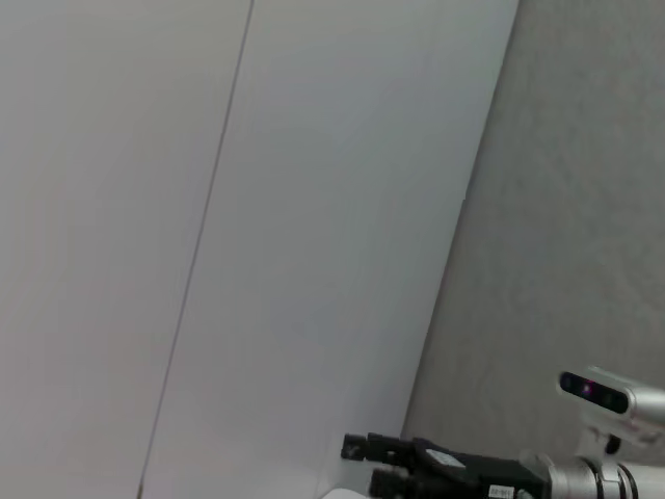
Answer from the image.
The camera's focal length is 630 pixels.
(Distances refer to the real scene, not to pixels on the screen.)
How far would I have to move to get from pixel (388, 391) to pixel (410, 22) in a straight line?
0.564 metres
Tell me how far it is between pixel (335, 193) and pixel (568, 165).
0.525 metres
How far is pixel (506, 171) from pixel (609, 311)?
0.278 metres
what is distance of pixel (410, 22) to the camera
0.724 metres
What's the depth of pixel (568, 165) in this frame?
1.026 metres
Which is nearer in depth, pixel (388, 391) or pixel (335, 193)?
pixel (335, 193)
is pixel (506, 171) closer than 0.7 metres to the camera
no
